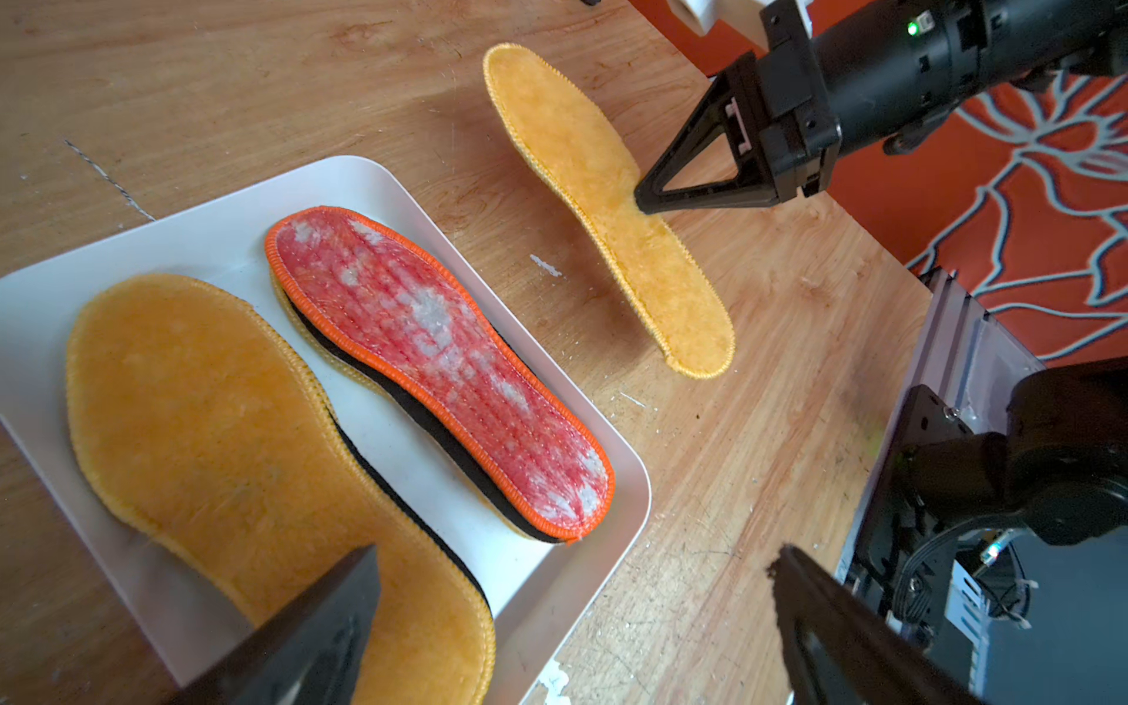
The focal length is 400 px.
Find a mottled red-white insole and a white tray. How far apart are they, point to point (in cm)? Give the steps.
Mottled red-white insole: at (385, 302), depth ≈ 22.3 cm
White tray: at (542, 583), depth ≈ 21.4 cm
Gap across the image ≈ 16.9 cm
Depth gap = 22.3 - 21.4 = 0.9 cm
Total distance = √(gap across the image² + depth gap²) = √(16.9² + 0.9²) = 16.9 cm
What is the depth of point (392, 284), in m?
0.23
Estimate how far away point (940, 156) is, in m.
0.44
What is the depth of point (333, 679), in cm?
8.1
